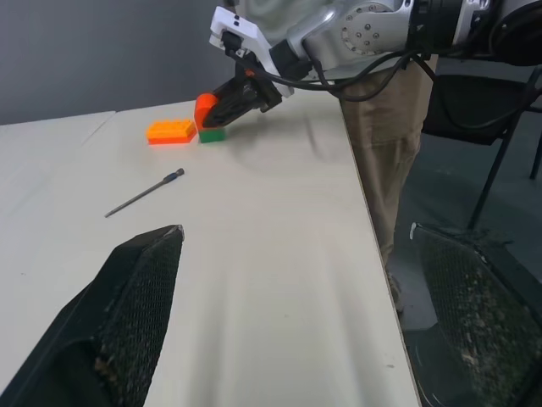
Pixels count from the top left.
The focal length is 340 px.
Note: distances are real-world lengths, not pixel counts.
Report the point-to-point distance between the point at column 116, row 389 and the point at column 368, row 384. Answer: about 6.0in
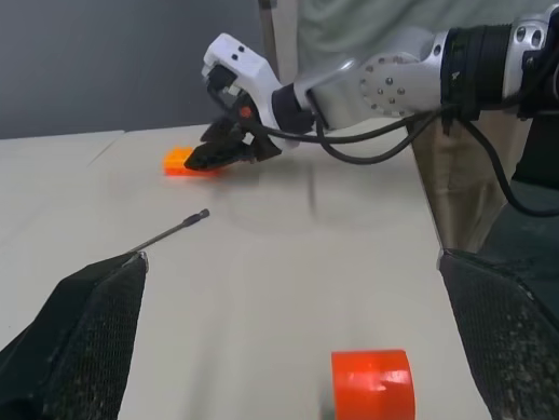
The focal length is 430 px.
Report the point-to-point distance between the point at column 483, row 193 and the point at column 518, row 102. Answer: about 18.1in
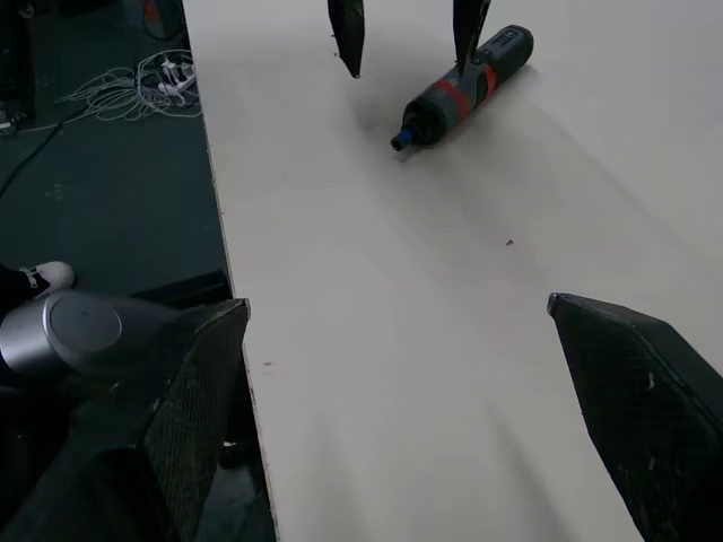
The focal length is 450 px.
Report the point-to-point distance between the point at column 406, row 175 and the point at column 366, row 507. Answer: about 8.0in
